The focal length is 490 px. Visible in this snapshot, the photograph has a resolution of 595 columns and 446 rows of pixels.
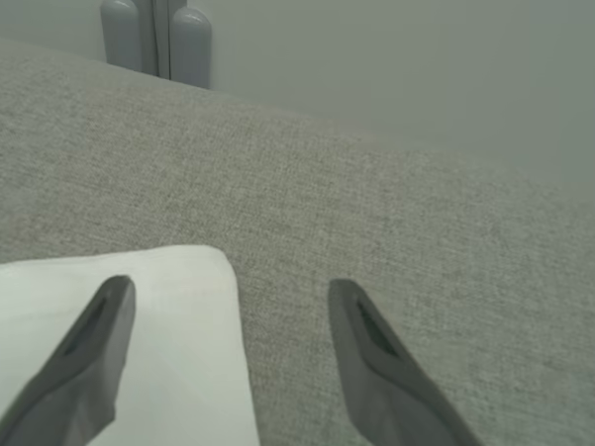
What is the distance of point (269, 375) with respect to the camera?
0.127m

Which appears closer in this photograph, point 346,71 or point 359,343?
point 359,343

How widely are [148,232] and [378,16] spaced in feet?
1.148

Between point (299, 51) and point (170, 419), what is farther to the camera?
point (299, 51)

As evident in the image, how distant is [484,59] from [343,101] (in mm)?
123

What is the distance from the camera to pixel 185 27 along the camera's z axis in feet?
1.493

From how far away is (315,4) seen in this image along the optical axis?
43.1cm

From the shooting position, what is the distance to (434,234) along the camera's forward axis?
0.180 metres

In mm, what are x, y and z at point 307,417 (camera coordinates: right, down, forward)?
(3, 49, 123)

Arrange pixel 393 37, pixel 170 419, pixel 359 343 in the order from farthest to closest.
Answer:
pixel 393 37
pixel 170 419
pixel 359 343

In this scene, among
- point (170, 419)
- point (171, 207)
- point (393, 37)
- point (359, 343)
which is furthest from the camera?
point (393, 37)

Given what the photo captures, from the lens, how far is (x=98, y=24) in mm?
469

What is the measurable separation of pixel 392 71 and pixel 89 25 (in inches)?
11.72

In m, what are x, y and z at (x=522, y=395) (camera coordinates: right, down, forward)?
(0.061, 0.048, 0.143)

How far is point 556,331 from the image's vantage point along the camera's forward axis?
0.162 m

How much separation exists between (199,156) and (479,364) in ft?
0.374

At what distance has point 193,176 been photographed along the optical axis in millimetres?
172

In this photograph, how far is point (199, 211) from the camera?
0.161 meters

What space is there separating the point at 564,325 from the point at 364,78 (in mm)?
351

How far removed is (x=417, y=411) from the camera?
7.6 cm

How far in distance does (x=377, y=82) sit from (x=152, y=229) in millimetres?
369

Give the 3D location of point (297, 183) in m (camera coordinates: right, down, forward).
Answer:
(0.000, -0.014, 0.183)
